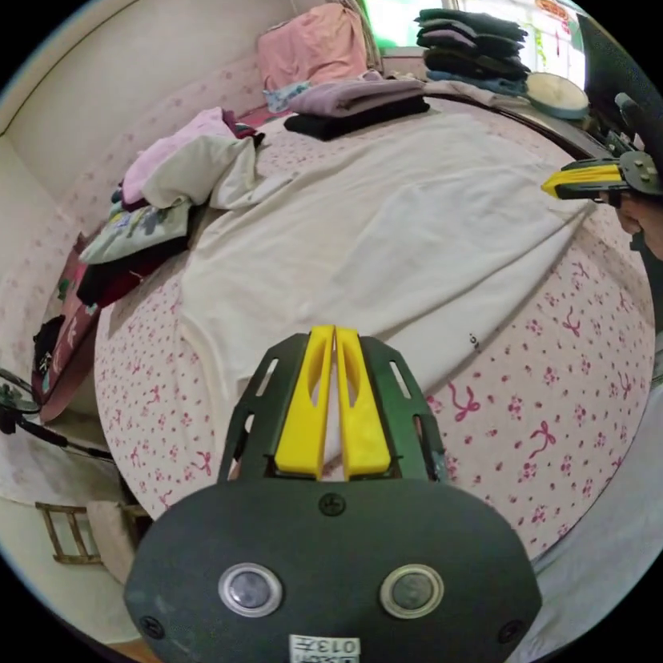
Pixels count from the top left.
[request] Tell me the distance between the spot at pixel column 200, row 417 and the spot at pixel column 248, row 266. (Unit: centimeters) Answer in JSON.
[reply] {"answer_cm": 18.6}
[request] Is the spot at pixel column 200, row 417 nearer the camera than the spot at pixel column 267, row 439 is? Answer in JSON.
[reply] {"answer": false}
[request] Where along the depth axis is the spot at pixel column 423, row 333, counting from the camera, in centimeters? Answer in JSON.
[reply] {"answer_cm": 17.3}
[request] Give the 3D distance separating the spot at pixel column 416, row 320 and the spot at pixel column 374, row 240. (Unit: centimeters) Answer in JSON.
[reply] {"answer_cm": 9.5}
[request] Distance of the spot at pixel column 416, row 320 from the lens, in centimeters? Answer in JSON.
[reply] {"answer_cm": 17.9}
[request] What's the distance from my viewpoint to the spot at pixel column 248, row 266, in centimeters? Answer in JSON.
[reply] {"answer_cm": 26.5}
